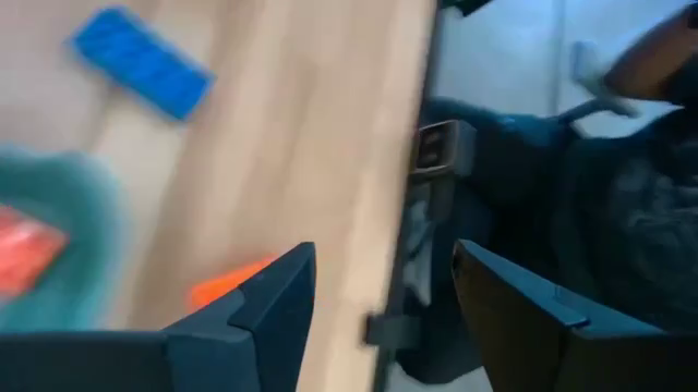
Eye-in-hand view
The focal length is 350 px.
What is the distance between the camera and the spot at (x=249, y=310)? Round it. Roughly 6 cm
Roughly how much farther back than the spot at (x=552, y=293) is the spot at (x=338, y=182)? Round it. Roughly 22 cm
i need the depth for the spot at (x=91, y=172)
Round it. Roughly 20 cm
